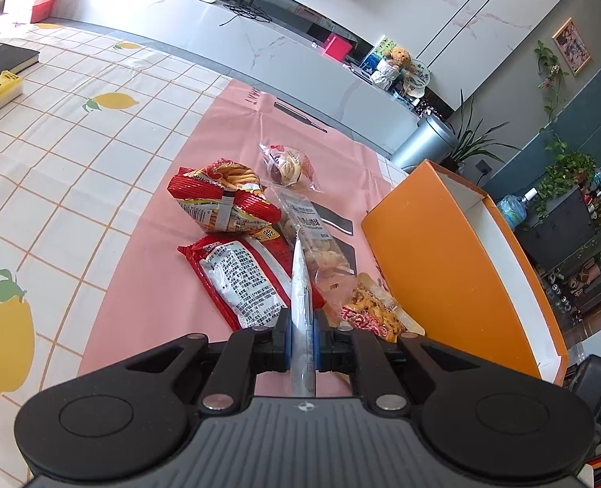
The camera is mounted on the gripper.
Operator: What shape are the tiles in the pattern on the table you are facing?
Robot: Square
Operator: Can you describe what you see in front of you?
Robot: Several packaged snacks lie on a pink sheet beside an open orange box, on a table with a tiled lemon pattern, in front of a black gripper.
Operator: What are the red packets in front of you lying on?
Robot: The red packets are lying on a pink sheet.
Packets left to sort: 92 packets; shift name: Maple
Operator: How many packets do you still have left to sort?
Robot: 92 packets
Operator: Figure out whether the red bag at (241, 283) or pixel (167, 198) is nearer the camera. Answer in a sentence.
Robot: When pixel (167, 198) and the red bag at (241, 283) are compared by distance to the camera, the closer is the red bag at (241, 283).
